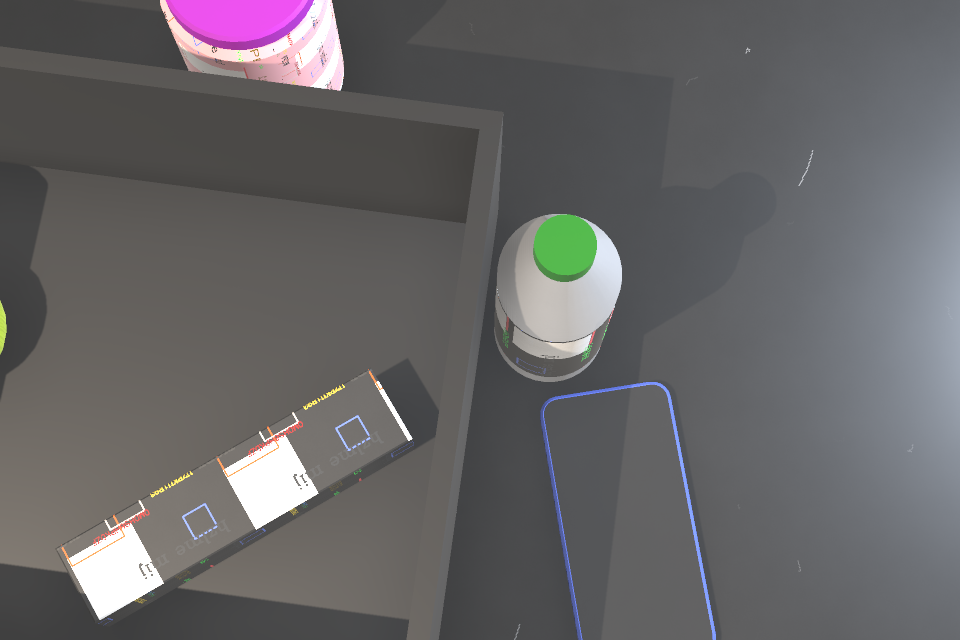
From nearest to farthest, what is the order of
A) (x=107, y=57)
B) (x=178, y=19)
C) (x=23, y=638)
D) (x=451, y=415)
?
(x=451, y=415), (x=178, y=19), (x=23, y=638), (x=107, y=57)

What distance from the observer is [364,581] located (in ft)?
3.10

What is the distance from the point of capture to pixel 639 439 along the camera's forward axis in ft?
3.15

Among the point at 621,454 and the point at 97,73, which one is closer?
the point at 97,73

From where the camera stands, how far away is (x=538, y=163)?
1005 mm

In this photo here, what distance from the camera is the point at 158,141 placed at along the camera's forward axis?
0.92m

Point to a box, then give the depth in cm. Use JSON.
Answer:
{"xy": [235, 499], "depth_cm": 91.7}

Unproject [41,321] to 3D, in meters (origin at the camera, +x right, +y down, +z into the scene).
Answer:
(-0.252, 0.001, 0.979)

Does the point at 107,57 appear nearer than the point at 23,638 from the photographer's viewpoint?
No

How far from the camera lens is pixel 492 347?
98.0cm

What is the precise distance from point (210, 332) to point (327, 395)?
9.2cm

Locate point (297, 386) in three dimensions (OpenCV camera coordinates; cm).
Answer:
(-10.4, 3.8, 97.1)

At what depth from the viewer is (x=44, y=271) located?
38.80 inches

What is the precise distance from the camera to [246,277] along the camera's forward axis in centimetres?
98.5

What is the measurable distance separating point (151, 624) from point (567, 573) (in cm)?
23.1

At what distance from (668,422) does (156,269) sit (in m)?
0.31

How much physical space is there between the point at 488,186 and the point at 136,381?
26.7 cm

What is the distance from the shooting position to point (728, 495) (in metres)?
0.96
